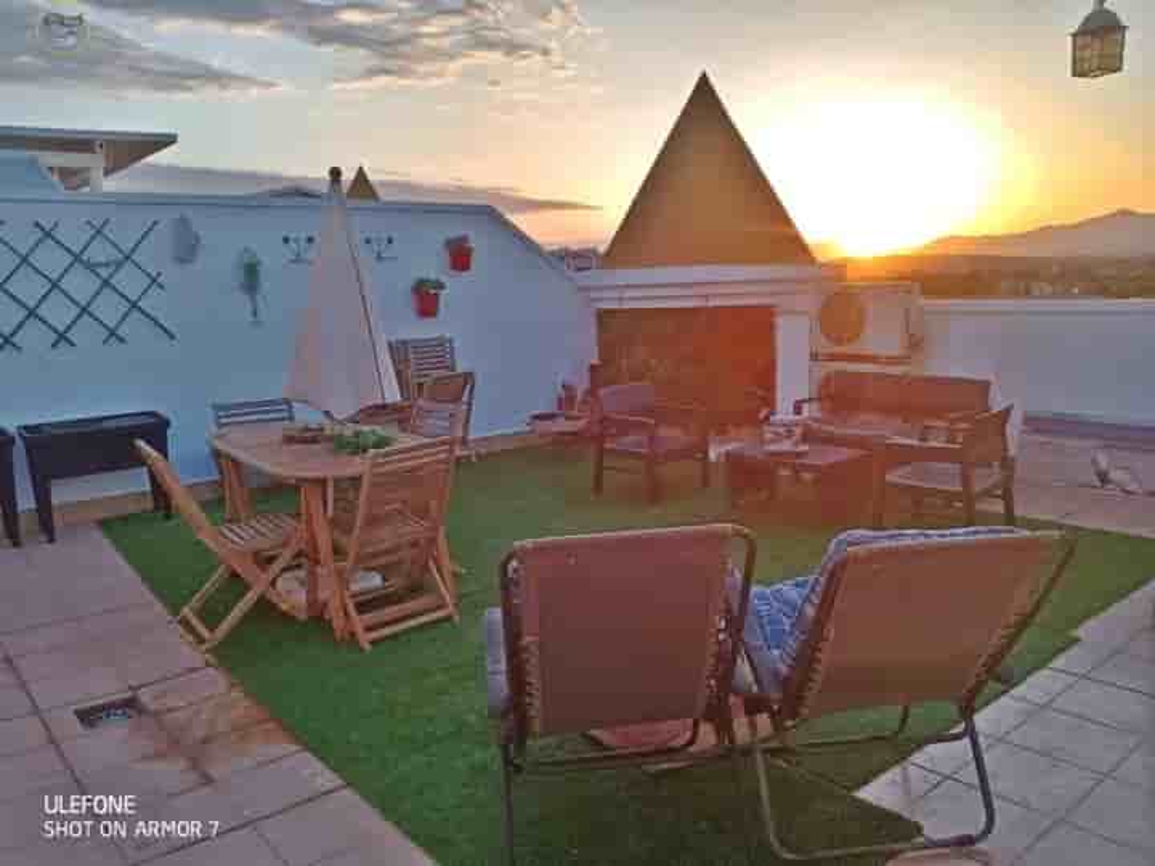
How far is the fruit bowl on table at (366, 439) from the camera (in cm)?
428.5
